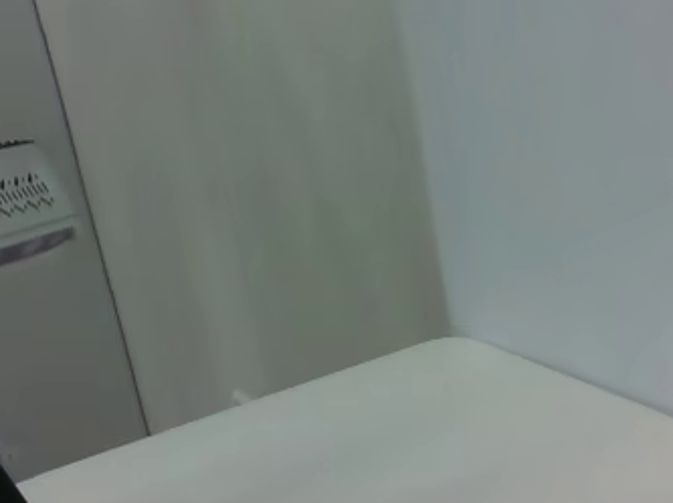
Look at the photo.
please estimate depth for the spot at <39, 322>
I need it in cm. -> 206.2 cm.
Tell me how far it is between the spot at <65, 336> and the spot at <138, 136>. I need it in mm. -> 454 mm.
